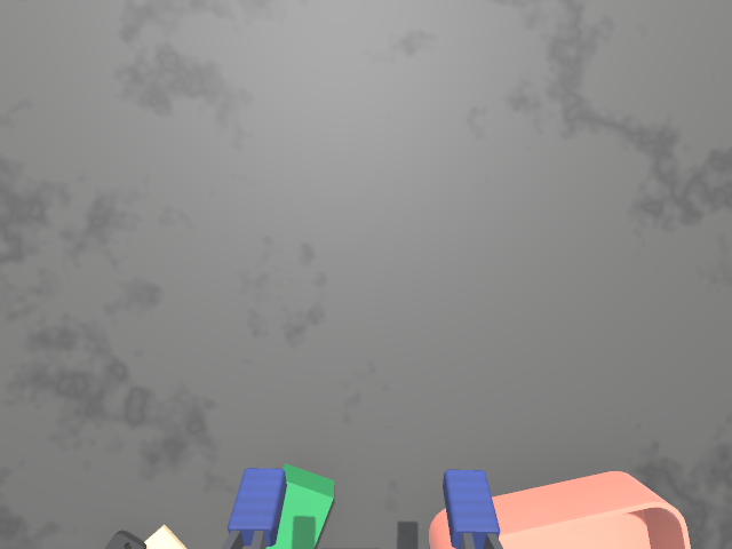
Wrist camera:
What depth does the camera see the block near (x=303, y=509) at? 8.6 inches
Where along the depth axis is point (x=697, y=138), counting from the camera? 9.6 inches
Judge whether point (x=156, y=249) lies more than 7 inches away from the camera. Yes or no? yes
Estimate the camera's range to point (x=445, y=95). 9.3 inches
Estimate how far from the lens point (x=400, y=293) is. 9.3 inches
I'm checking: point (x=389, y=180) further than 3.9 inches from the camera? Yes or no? yes
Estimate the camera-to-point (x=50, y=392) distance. 9.0 inches
